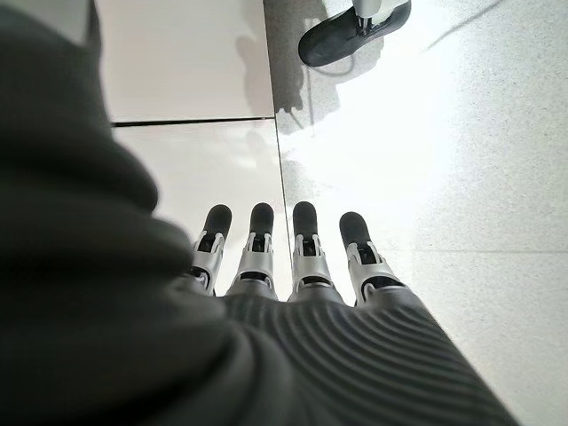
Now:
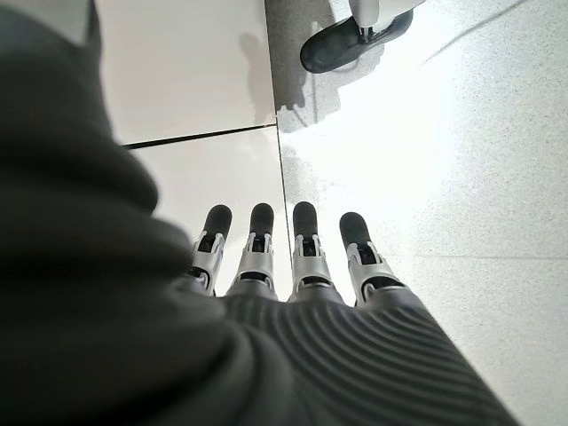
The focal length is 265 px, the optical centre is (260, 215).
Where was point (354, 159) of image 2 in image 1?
[353, 153]
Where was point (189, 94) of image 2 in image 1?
[186, 79]
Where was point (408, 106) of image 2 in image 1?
[407, 99]
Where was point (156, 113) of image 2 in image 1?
[152, 95]
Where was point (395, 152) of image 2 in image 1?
[394, 145]
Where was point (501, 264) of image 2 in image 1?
[502, 259]
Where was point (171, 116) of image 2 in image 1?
[168, 100]
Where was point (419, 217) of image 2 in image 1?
[418, 212]
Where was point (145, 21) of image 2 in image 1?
[140, 1]
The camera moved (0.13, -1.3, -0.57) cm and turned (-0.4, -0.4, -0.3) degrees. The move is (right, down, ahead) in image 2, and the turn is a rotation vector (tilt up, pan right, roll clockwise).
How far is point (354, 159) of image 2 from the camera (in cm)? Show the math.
Same point in image 1: (353, 153)
Lens distortion: small
With the camera's turn undone = (353, 153) rotated by (0.4, 0.4, 0.3) degrees = (356, 151)
Shift in y = 151 − 159 = -8 px, too small to triangulate
Depth by eye ≈ 49.5 cm
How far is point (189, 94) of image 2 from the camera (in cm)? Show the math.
Same point in image 1: (186, 79)
Lens distortion: small
With the camera's turn undone = (186, 79) rotated by (0.4, 0.4, 0.3) degrees = (188, 77)
Shift in y = 77 − 94 = -17 px
Pixels from centre = 77 − 215 = -138 px
Depth = (focal length × move down − pixels from centre × move ahead) / shift = (265 × (-1.3) − (-138) × (-0.57)) / (-17) = (-344.5 − 78.66) / (-17) = -423.16 / (-17) = 24.9 cm
